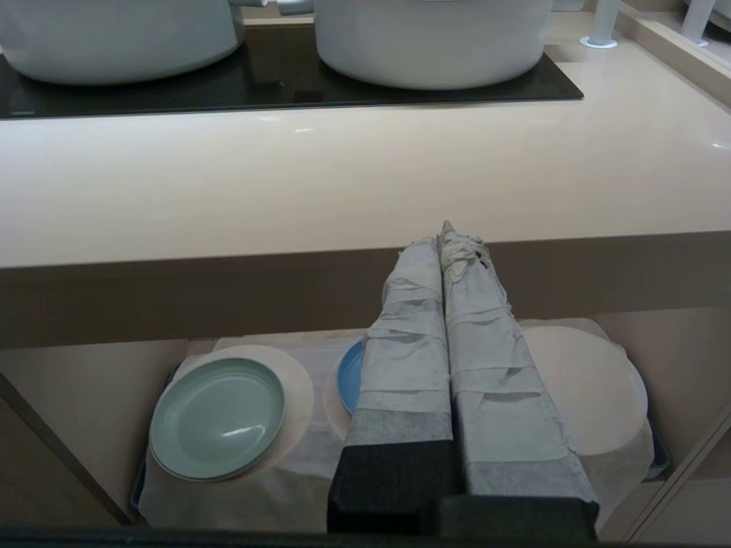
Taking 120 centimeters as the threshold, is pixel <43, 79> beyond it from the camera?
no
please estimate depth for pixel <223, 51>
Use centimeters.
approx. 67.6 centimeters
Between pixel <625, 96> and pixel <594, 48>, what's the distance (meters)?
approx. 0.183 meters
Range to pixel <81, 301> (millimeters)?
approx. 398 millimeters
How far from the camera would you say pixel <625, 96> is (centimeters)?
approx. 57.5 centimeters
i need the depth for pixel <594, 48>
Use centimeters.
approx. 71.0 centimeters
